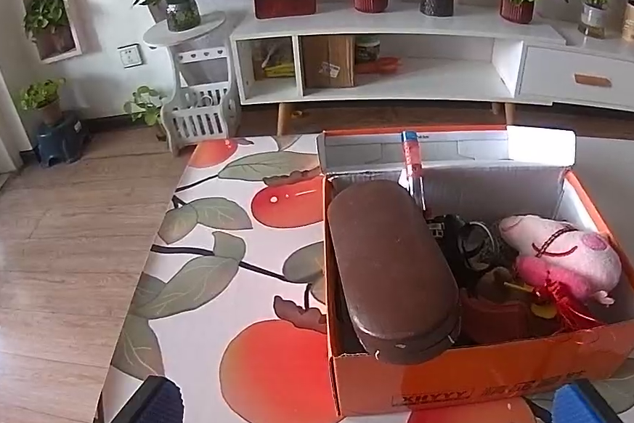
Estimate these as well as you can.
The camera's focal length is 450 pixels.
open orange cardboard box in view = yes
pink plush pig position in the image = <561, 251>
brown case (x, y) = <390, 269>
